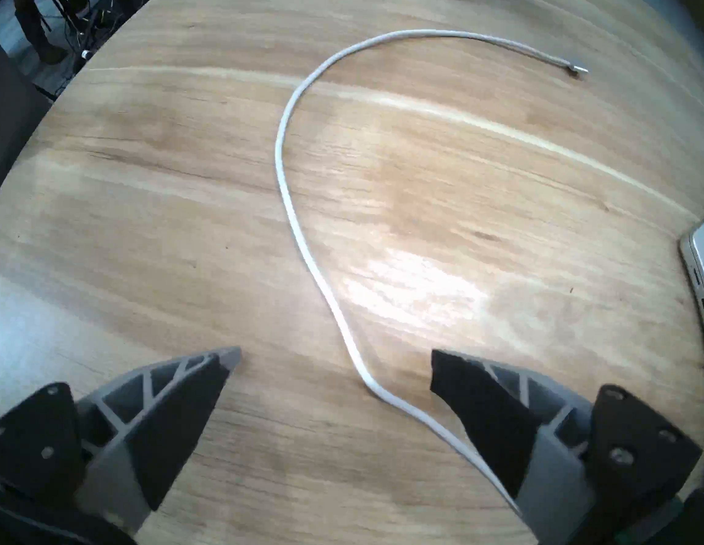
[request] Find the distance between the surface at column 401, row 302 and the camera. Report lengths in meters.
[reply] 0.139 meters
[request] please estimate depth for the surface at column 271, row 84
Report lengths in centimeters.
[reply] 16.8 centimeters
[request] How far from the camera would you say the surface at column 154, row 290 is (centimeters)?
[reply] 13.3 centimeters
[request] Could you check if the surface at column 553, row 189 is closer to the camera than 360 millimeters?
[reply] yes
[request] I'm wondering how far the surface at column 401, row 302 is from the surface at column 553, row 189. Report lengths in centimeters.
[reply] 11.1 centimeters
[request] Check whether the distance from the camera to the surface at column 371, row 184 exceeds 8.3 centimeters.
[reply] yes
